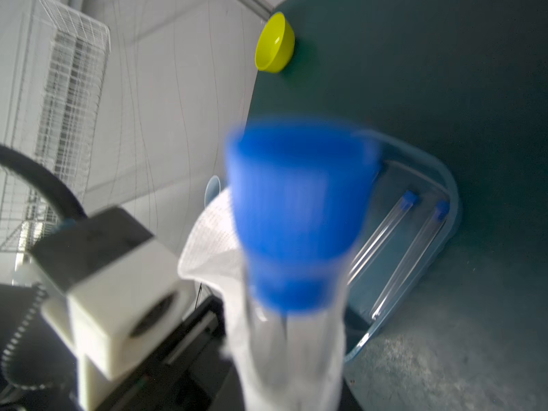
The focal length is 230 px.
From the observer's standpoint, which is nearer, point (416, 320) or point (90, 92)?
point (416, 320)

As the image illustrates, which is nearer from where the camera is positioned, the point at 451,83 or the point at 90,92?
the point at 451,83

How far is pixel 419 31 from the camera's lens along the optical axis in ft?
1.001

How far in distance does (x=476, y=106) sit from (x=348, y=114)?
0.171 meters

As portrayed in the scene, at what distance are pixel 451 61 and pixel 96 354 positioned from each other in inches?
15.44

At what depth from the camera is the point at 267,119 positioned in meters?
0.578

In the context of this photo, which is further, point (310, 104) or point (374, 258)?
point (310, 104)

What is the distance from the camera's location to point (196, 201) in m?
0.669

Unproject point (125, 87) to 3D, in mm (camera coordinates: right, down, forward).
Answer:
(-333, -249, 522)

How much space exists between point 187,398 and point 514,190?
0.971ft

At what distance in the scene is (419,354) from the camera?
250mm

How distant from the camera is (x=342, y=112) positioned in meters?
0.391

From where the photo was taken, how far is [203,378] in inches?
2.80

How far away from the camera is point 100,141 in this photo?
523 millimetres

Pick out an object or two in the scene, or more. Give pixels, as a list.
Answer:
- white wipe (211, 243)

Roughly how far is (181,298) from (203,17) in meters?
0.678

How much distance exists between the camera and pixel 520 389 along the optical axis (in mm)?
190

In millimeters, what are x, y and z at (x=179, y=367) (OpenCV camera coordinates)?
(-47, 76, 118)
